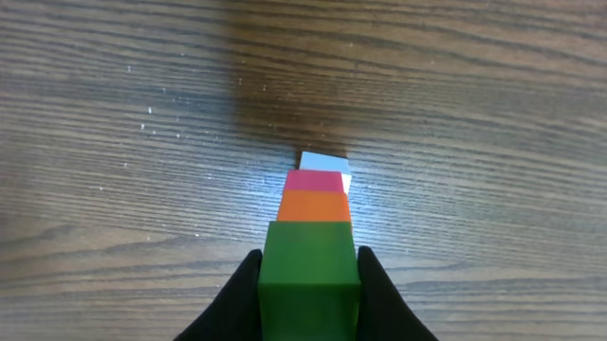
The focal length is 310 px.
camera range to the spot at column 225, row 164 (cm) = 18
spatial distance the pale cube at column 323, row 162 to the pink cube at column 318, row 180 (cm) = 4
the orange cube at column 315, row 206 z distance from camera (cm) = 11
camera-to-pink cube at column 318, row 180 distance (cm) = 14
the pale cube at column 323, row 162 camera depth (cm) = 17
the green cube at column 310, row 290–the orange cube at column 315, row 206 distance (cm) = 4
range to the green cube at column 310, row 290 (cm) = 8
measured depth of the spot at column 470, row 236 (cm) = 19
